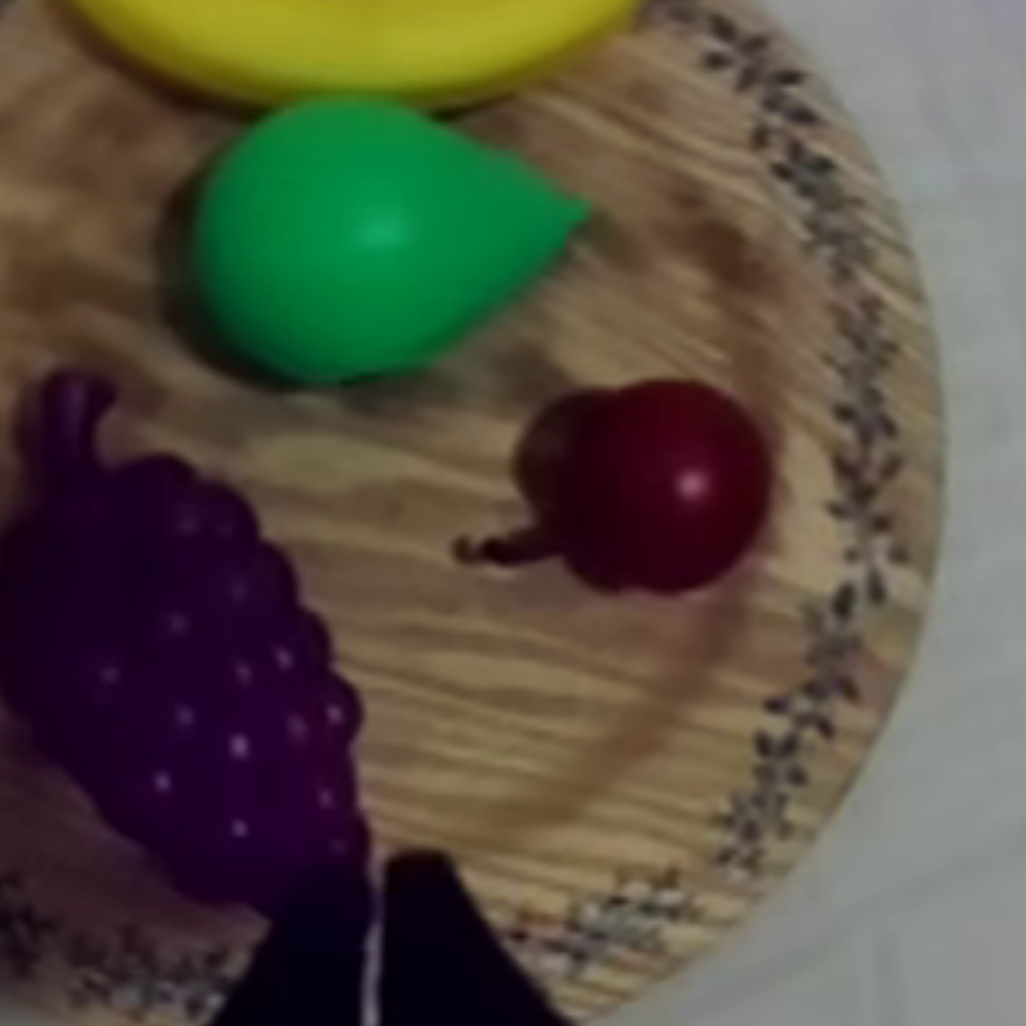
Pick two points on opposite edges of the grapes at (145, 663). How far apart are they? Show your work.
True span ≈ 7.1 cm
Edge pixels: (38, 748), (286, 553)
Span in the image = sqrt((286 - 38)^2 + (748 - 553)^2) = 315 px
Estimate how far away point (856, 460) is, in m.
0.344
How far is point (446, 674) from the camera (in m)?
0.334
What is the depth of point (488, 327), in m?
0.336
